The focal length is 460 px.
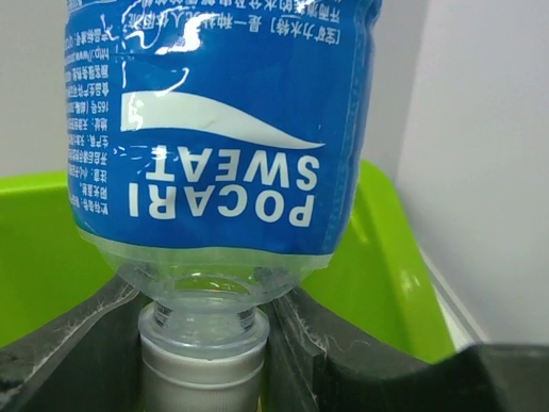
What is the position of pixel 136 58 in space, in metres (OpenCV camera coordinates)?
(-0.024, -0.026, 0.080)

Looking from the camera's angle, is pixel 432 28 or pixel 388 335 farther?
pixel 432 28

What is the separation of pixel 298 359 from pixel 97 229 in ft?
0.15

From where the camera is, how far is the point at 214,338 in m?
0.10

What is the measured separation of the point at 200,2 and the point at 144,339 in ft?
0.23

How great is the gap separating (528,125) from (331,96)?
49.6 cm

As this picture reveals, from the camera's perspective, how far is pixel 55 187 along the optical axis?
29.0 cm

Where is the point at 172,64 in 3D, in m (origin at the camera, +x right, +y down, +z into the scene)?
(-0.018, -0.025, 0.079)

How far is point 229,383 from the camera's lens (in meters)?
0.10

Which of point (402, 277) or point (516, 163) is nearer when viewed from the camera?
point (402, 277)

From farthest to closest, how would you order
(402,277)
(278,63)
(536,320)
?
1. (536,320)
2. (402,277)
3. (278,63)

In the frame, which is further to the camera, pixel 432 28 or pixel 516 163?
pixel 432 28

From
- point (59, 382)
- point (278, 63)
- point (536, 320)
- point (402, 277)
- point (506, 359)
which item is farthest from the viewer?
point (536, 320)

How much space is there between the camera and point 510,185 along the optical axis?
0.56m

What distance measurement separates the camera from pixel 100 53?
82 millimetres

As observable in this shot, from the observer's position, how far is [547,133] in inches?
19.41

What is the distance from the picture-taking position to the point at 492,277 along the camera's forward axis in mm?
631

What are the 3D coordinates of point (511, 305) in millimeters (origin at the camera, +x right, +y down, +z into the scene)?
(289, 123, 608)

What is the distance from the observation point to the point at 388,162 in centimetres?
77.6

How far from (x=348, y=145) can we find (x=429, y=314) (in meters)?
0.16

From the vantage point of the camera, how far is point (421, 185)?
739mm
